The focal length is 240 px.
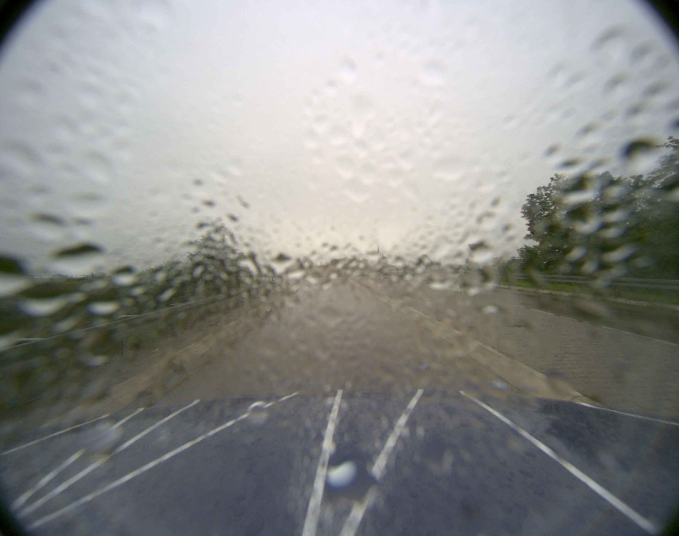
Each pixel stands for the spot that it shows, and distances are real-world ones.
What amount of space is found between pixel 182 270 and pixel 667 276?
30.9m

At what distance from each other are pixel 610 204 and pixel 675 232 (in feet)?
51.2

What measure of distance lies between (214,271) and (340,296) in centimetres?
1395

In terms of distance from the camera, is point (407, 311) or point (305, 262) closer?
point (407, 311)

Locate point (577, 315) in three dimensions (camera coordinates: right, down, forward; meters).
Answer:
(11.00, 2.08, 11.07)

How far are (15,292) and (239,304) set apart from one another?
1560 inches

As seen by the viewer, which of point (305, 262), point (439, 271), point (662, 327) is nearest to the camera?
point (662, 327)

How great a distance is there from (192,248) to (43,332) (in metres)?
22.5

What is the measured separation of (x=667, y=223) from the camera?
1239 cm

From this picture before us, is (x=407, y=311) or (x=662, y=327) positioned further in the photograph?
(x=662, y=327)

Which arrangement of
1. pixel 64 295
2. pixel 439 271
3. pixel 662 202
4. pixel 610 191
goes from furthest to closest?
pixel 439 271 > pixel 64 295 > pixel 610 191 > pixel 662 202

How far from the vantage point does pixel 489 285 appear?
55.6ft

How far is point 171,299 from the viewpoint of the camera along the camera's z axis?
1849 centimetres

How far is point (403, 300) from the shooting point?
9.68 m

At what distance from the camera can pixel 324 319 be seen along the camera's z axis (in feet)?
25.1

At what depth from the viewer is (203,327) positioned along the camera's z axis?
6.55 meters

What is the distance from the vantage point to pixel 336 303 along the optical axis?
10.8m

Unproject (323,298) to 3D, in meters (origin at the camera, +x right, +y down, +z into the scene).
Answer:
(-0.92, 1.49, 12.89)

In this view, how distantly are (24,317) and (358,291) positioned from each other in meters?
40.1

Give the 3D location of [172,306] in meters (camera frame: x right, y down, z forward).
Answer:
(-13.23, 2.83, 18.69)

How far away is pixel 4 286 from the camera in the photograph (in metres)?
32.9

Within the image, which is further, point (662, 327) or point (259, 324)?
point (662, 327)

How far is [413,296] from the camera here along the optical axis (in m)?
10.9
